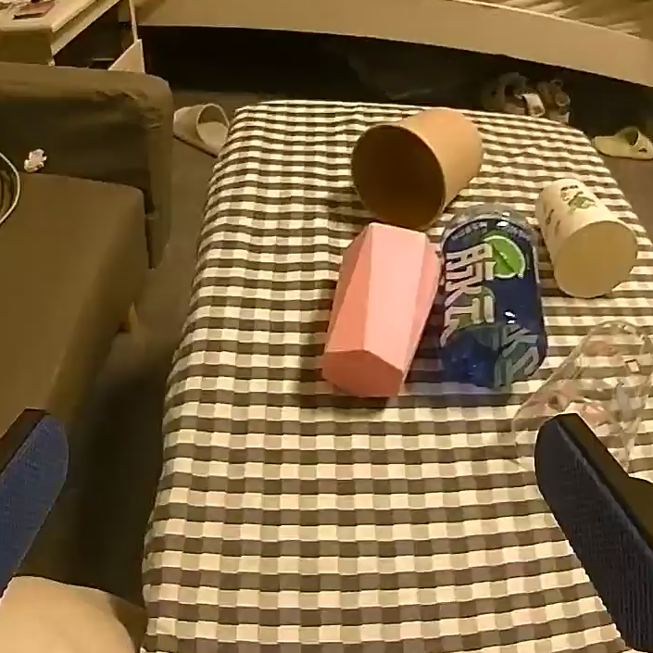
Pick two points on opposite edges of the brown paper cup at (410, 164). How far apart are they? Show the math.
Actual size ≈ 11.3 cm
Edge pixels: (367, 208), (462, 113)
Apparent size = √((462 − 367)² + (208 − 113)²) = 134 px
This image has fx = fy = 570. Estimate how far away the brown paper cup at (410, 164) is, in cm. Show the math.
Distance from the camera = focal length × actual size ÷ apparent size = 570 × 11.3 ÷ 134 = 48.1 cm
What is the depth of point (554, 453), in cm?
10.0
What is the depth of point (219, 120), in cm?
149.1
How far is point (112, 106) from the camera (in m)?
0.785
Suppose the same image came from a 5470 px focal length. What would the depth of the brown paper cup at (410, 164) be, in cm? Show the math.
Distance from the camera = focal length × actual size ÷ apparent size = 5470 × 11.3 ÷ 134 = 461.3 cm
